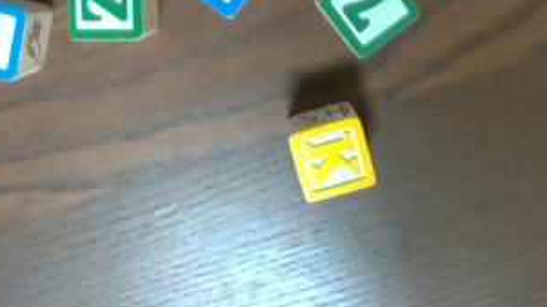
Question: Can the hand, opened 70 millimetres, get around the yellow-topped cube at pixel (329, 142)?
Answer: Yes.

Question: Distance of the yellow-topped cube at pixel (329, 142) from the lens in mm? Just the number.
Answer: 241

